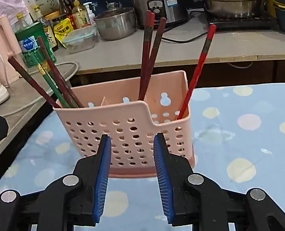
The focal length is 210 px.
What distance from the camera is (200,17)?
2.894 ft

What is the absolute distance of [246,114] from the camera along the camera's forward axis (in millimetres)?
378

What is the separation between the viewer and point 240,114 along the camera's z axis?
0.383 m

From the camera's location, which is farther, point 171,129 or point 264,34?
point 264,34

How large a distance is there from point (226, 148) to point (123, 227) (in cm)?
20.8

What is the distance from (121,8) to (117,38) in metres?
0.132

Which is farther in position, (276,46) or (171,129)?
(276,46)

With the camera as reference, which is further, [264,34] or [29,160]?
[264,34]

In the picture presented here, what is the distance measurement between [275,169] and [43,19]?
1.040 meters

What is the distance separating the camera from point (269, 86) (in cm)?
42.5

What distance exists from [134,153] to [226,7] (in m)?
0.633

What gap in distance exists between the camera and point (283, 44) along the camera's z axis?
0.518 meters

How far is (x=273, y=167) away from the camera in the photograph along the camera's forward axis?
0.271 m

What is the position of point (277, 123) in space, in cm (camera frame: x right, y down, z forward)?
(26.0, 2.2, 33.7)

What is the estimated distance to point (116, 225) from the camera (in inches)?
10.46

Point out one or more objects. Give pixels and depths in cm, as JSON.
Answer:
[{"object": "blue planet-print cloth", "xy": [264, 150], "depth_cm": 30.3}, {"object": "pink perforated utensil holder", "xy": [130, 123], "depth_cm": 26.2}]

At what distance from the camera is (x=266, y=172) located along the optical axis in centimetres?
27.0

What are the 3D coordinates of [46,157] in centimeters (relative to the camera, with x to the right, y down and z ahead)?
(-20.4, 9.4, 40.7)
